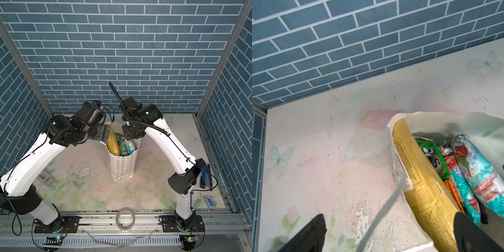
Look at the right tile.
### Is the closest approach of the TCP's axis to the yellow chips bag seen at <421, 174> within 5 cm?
No.

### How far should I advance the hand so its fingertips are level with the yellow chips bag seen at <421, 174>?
91 mm.

